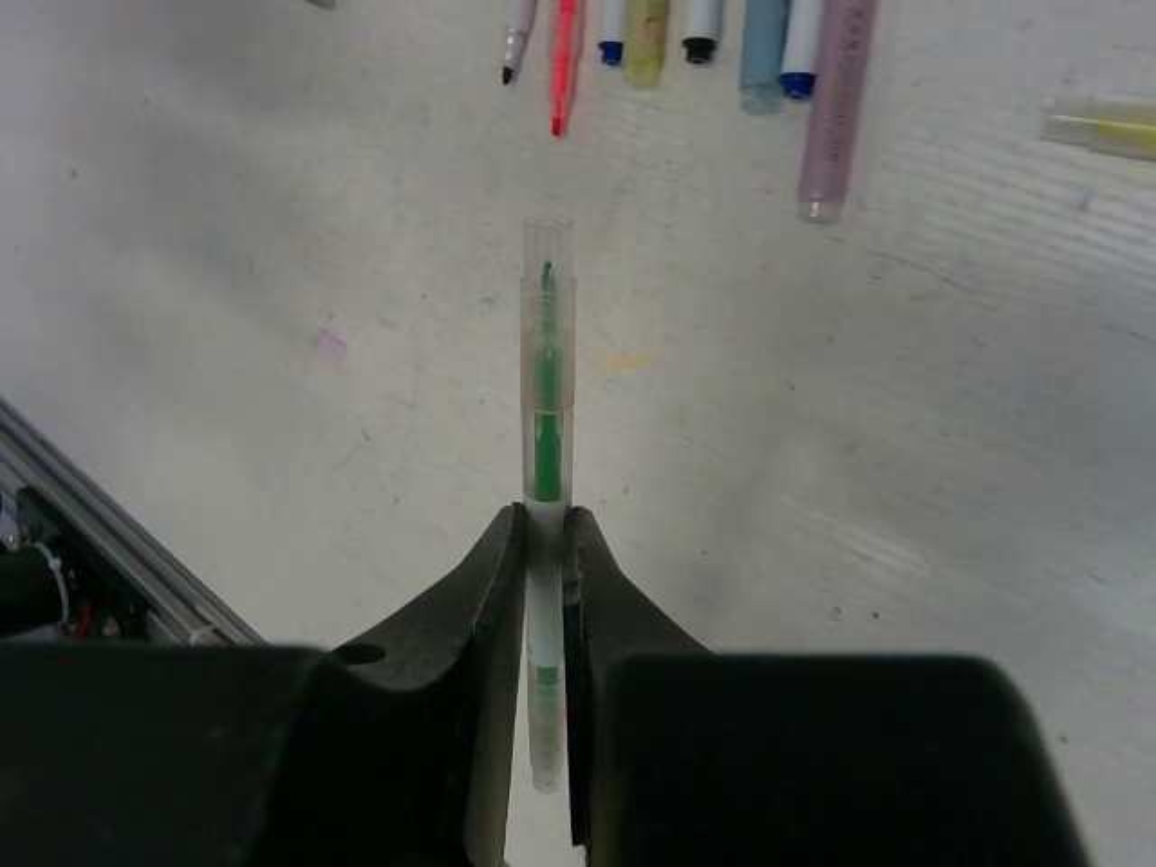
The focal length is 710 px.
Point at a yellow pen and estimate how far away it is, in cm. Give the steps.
Pixel: (1117, 127)
Opposite edges: (1097, 150), (1103, 98)
Span in the image = sqrt((1103 - 1097)^2 + (150 - 98)^2) = 52 px
True span: about 1.1 cm
Depth = focal length * true span / span in the image = 710 * 1.1 / 52 = 15.0 cm
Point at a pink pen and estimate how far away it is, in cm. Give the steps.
Pixel: (833, 172)
Opposite edges: (814, 106), (858, 113)
Span in the image = sqrt((858 - 814)^2 + (113 - 106)^2) = 45 px
True span: about 1.2 cm
Depth = focal length * true span / span in the image = 710 * 1.2 / 45 = 18.9 cm
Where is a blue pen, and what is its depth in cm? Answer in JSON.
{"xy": [761, 46], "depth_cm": 19.1}
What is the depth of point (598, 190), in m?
0.236
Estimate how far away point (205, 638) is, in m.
0.456
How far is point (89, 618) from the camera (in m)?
0.528
